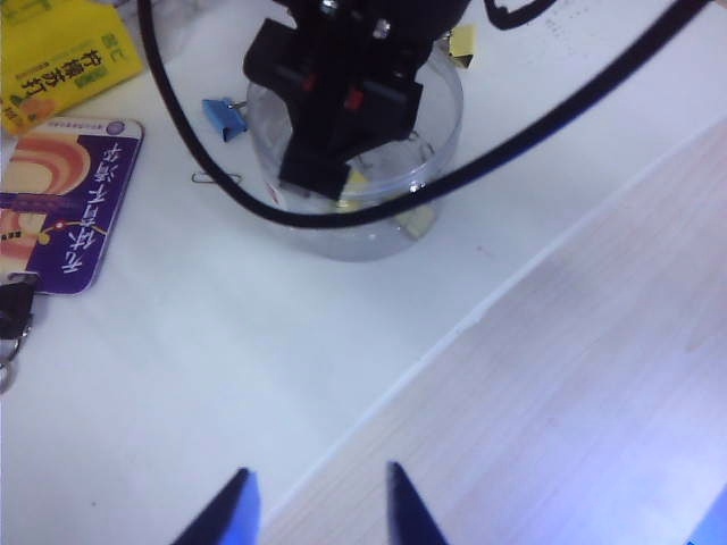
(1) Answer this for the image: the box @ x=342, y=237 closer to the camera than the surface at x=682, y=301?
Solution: yes
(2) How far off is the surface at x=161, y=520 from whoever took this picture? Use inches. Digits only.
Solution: 8.7
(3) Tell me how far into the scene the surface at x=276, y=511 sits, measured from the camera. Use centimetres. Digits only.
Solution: 22.3
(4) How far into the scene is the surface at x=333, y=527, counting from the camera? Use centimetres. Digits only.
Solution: 27.3
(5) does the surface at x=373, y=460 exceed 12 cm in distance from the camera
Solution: yes
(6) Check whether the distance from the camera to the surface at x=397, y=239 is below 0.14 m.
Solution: no
